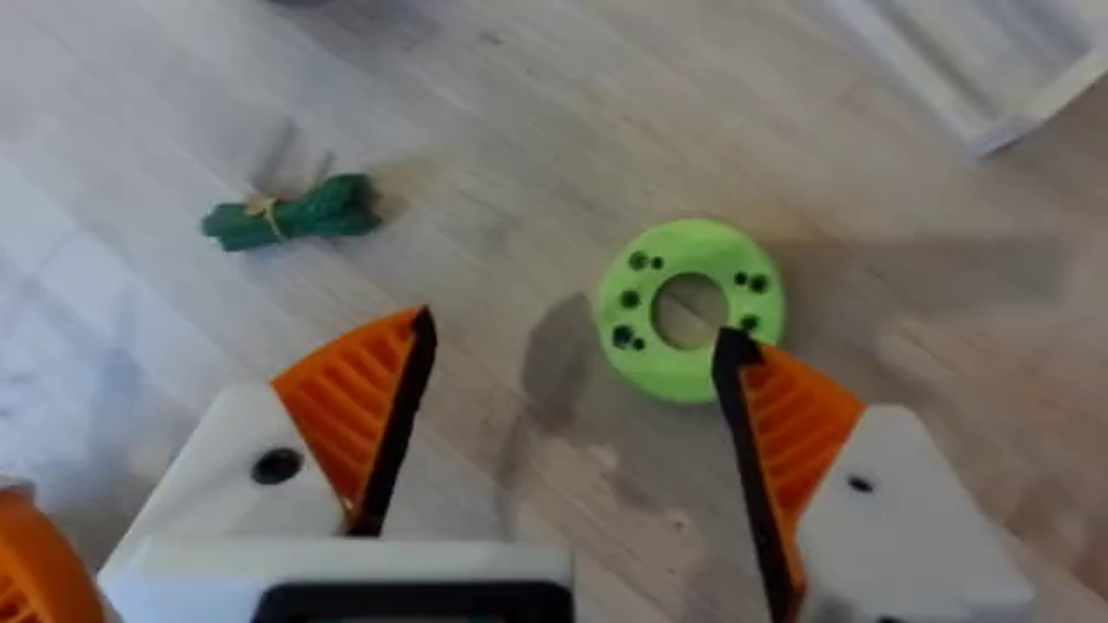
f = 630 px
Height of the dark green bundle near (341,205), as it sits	3.0 centimetres.
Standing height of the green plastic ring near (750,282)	2.1 centimetres.
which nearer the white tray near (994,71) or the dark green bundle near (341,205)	The white tray.
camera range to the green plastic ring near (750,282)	29.7 centimetres.
